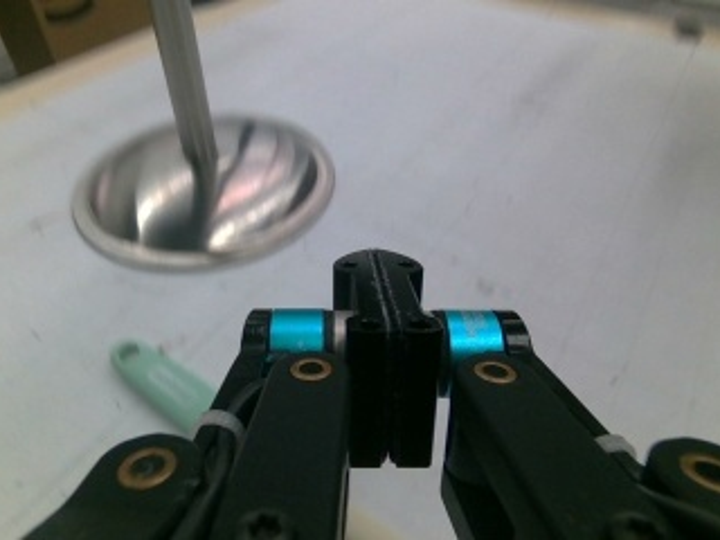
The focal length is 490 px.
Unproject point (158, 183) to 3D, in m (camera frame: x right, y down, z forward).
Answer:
(-0.114, -0.049, 0.269)

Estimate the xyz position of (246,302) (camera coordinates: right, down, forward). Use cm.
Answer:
(-5.2, 1.5, 22.0)

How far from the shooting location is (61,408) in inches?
7.01

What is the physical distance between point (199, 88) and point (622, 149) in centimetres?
26.4

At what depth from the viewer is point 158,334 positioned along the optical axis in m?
0.205

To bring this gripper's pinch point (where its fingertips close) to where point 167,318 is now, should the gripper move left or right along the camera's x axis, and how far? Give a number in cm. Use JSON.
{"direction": "left", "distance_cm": 8.7}

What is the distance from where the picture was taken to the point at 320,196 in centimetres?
27.2

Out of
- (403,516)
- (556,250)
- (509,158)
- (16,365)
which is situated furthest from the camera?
(509,158)

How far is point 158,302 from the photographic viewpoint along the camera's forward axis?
0.713ft

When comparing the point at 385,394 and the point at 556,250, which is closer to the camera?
the point at 385,394

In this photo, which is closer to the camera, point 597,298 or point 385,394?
point 385,394

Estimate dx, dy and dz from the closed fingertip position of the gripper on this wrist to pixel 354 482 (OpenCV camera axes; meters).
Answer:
(-0.004, 0.065, 0.052)

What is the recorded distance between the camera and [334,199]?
0.906ft

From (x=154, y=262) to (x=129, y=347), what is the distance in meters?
0.051

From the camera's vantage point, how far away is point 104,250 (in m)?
0.236

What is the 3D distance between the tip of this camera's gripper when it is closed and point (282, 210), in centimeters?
15.8

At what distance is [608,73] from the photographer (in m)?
0.408

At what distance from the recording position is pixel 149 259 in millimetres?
232

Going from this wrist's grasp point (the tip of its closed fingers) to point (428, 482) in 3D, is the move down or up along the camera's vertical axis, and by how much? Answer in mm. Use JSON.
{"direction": "down", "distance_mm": 65}

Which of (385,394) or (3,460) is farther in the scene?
(3,460)

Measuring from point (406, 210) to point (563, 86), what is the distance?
0.205 metres

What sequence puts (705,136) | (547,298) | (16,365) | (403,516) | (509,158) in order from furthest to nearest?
(705,136) > (509,158) > (547,298) > (16,365) > (403,516)

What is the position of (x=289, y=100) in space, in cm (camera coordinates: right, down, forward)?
(-5.3, -12.5, 35.7)

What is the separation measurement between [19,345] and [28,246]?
2.63 inches

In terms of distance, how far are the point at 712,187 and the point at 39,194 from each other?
1.285 feet

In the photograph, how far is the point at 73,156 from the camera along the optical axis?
0.297 meters
